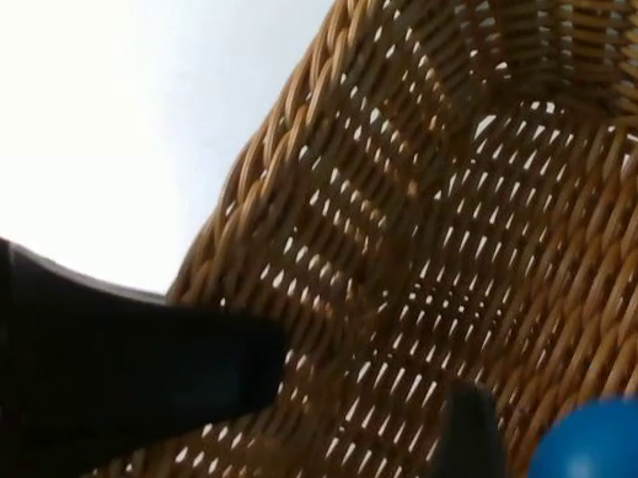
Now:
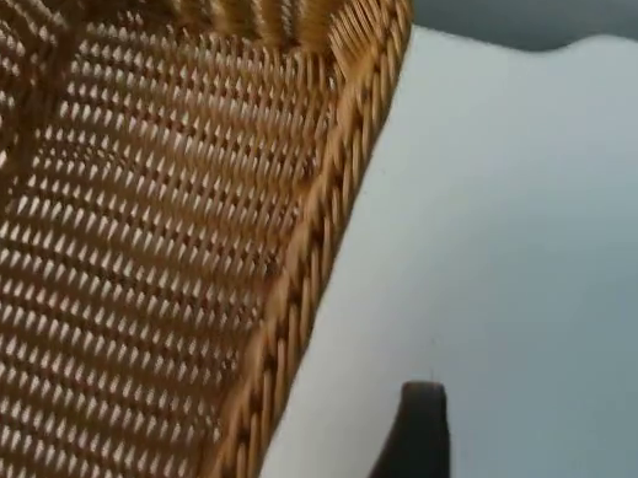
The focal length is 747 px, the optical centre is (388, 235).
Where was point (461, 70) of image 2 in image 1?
out of view
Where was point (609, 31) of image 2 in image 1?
out of view
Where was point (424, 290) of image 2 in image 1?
out of view
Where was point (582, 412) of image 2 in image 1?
out of view
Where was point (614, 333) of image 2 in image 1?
out of view
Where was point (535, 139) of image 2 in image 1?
out of view
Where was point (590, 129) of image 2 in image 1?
out of view
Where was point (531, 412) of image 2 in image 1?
out of view
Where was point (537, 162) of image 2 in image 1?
out of view
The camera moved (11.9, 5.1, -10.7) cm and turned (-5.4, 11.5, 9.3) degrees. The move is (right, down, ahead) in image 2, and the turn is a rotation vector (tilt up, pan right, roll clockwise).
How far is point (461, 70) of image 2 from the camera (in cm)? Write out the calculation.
Same point in image 1: out of view, so can't triangulate
Depth by eye ≈ 53.7 cm
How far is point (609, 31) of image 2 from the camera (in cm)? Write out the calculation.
Same point in image 1: out of view, so can't triangulate
Depth by eye ≈ 58.0 cm
